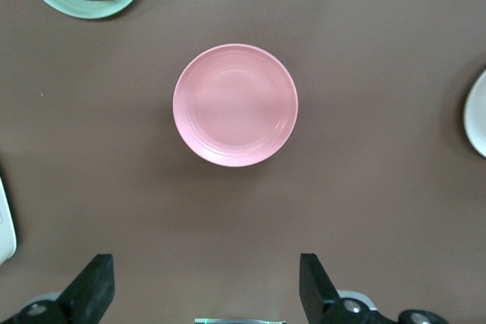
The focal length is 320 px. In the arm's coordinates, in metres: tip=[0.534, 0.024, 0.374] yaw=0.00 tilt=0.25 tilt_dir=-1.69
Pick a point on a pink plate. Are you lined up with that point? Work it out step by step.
Pink plate: pixel (235, 100)
Where the gripper would land: (227, 102)
Offset right in the image ≈ 0.012 m
Offset up in the image ≈ 0.003 m
Image right, in the arm's axes = (cos(yaw), sin(yaw)) = (cos(0.00), sin(0.00)) = (1.000, 0.000)
Image up, in the arm's axes = (-sin(yaw), cos(yaw)) = (0.000, 1.000)
Move = offset right × image right + offset up × image up = 0.012 × (1.000, 0.000) + 0.003 × (0.000, 1.000) = (0.012, 0.003) m
New position = tip + move = (0.534, 0.024) + (0.012, 0.003) = (0.546, 0.027) m
Distance to move = √(0.012² + 0.003²) = 0.012 m
Lined up (within 0.02 m)? 0.012 < 0.02, so yes
